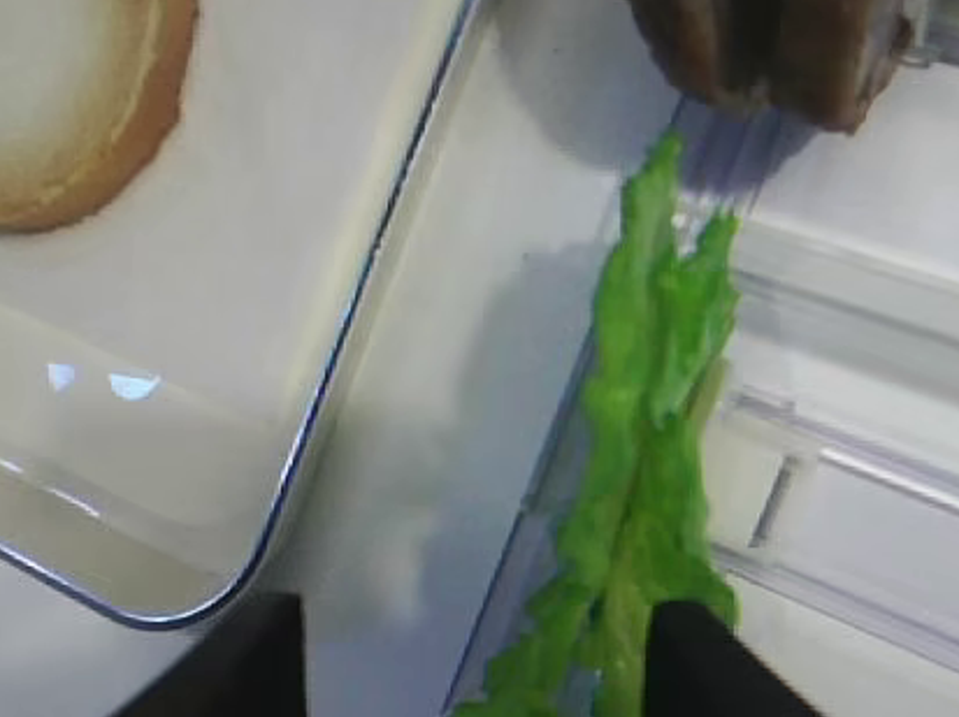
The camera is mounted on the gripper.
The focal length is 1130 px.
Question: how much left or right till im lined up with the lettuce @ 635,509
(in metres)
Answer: It's 0.019m to the right.

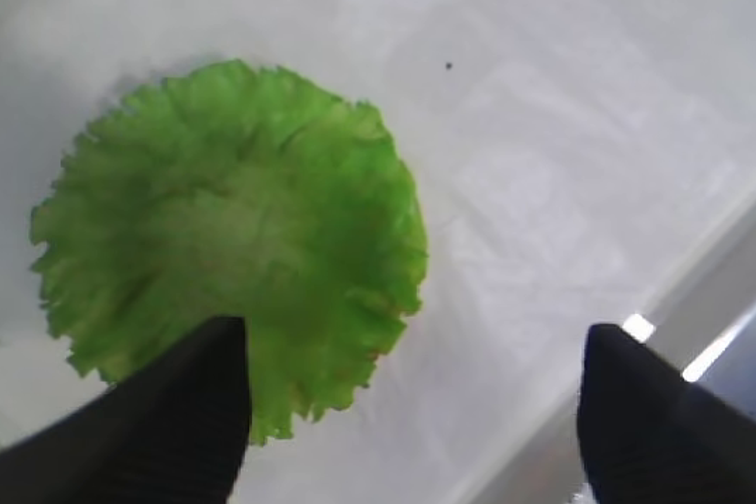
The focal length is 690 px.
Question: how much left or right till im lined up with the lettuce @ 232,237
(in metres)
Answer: It's 0.057m to the left.

